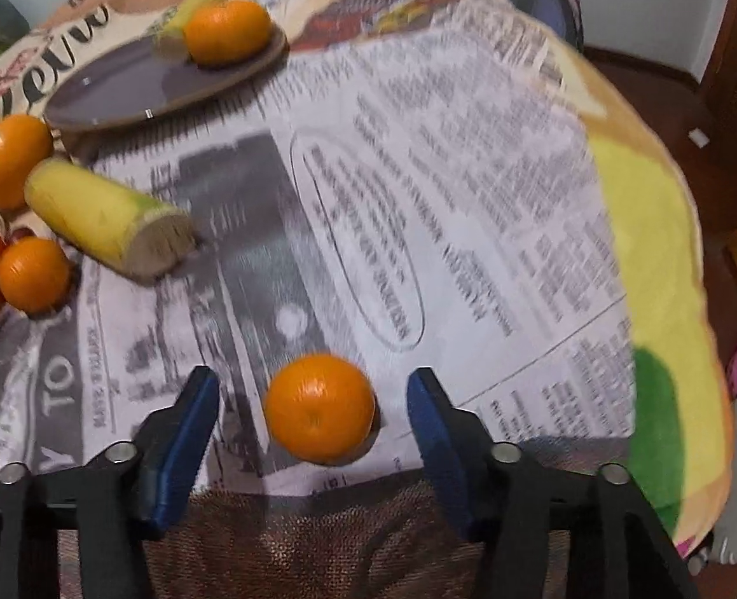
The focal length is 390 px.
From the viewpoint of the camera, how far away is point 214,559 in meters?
0.096

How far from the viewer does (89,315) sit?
0.140 metres

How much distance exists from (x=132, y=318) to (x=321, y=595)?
128 millimetres

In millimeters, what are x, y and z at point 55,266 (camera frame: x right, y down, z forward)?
(-135, -13, 131)

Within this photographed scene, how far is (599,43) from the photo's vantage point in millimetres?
1212

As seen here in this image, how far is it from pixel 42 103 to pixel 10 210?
0.170 meters

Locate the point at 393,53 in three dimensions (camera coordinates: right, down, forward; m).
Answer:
(0.023, -0.165, 0.230)

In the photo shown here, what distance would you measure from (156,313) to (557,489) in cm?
15.1

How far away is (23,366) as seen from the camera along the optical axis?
123 millimetres

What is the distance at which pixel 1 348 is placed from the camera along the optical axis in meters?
0.126

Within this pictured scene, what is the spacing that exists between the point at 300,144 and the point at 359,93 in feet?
0.181

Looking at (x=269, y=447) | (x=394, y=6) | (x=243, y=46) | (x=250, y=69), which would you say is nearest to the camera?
(x=269, y=447)

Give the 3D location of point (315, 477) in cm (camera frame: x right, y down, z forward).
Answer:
(-1.6, 5.9, 12.0)

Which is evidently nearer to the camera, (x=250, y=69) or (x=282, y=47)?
(x=250, y=69)

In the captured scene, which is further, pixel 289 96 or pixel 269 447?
pixel 289 96

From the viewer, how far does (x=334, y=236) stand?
0.160m

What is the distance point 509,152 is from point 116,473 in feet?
0.679

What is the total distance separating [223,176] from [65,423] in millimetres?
138

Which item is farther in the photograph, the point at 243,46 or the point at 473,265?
the point at 243,46

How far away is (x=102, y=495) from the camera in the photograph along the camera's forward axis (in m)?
0.057

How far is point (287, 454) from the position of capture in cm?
12.4

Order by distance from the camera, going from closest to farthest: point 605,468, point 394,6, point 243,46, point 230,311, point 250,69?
point 605,468 < point 230,311 < point 250,69 < point 243,46 < point 394,6

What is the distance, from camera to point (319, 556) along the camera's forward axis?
4.09 inches
